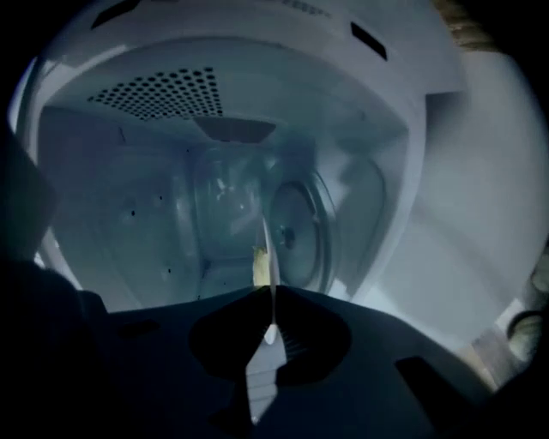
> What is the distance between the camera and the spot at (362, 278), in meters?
0.109 meters
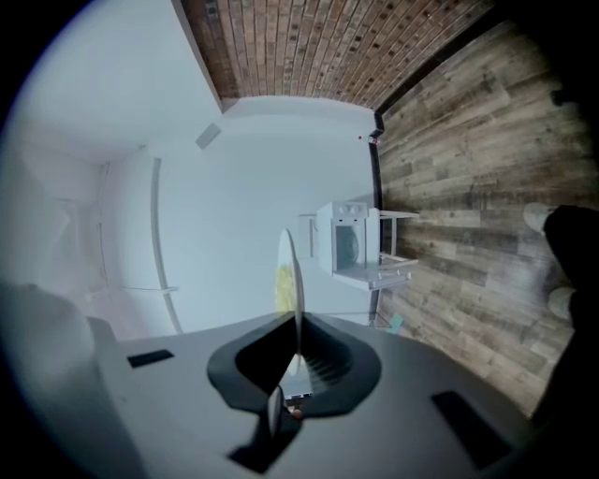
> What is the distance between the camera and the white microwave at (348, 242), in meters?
0.993 meters
